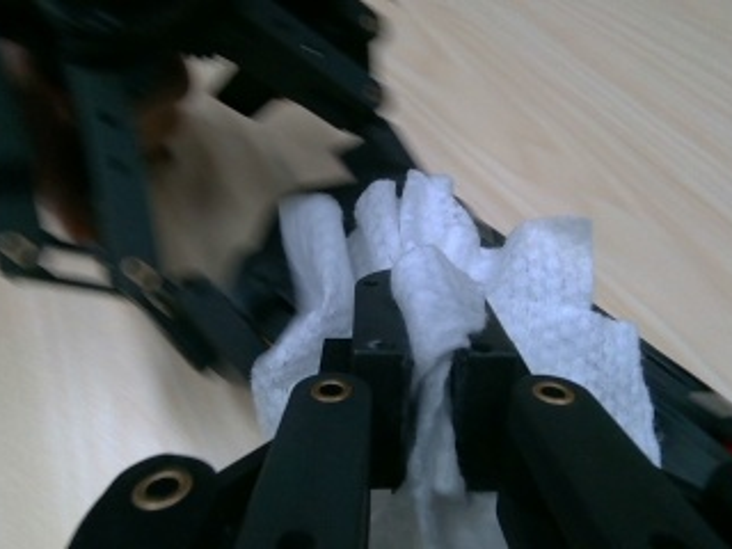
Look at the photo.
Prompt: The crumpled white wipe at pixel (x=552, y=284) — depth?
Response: Around 93 millimeters

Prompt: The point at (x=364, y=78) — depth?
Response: Around 146 millimeters

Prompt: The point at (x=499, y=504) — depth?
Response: Around 72 millimeters

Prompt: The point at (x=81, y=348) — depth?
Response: Around 149 millimeters

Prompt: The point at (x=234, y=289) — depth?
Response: Around 116 millimeters

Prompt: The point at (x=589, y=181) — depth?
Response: Around 201 millimeters

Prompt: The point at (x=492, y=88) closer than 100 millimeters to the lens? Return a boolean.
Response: False

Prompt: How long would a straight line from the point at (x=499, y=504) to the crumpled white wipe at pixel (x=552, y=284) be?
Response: Around 41 millimeters

